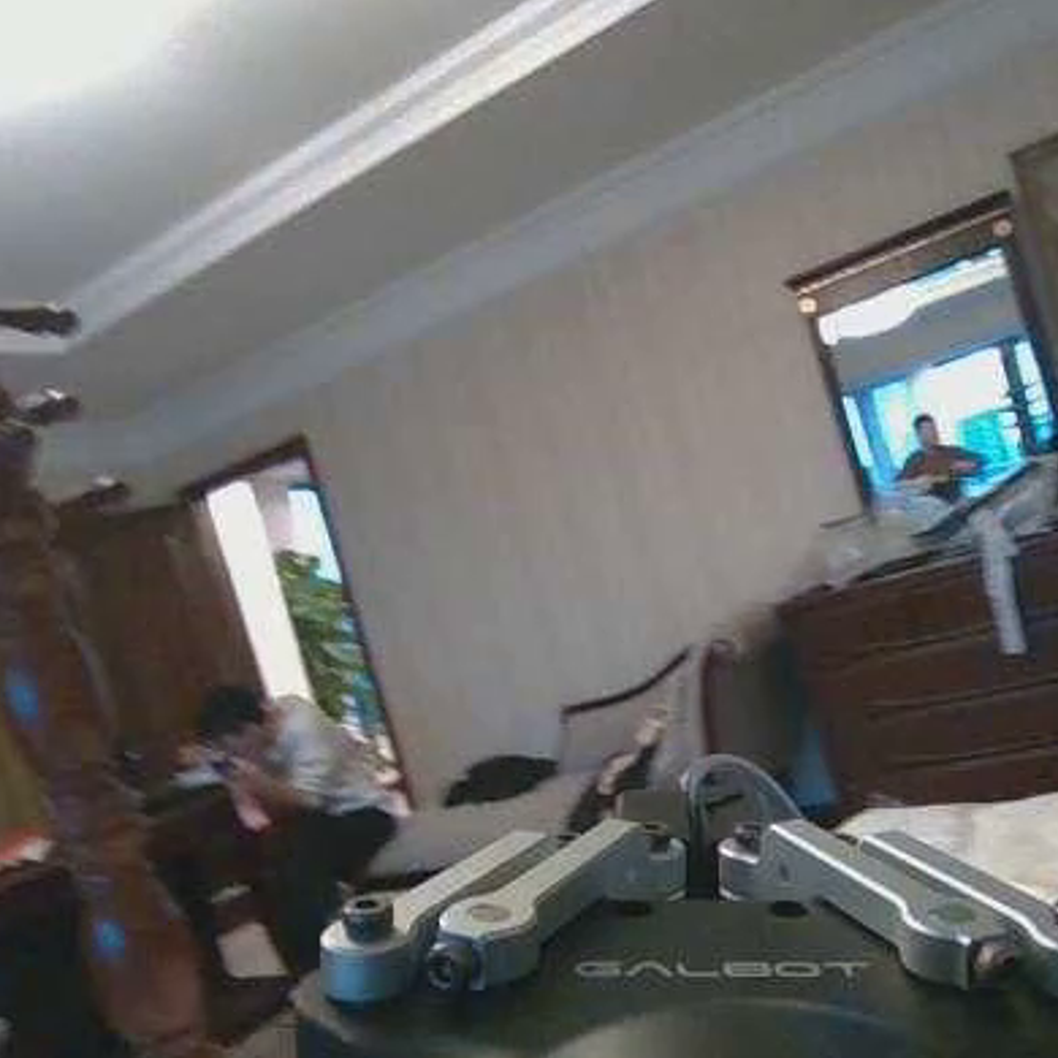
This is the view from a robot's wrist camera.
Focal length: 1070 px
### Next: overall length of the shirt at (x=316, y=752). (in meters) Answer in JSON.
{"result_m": 0.52}

